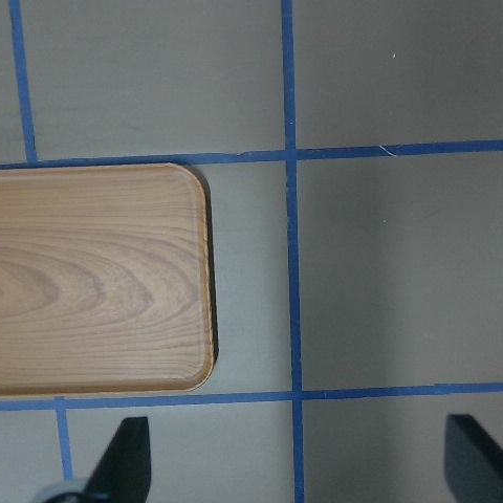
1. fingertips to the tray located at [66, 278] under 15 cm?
No.
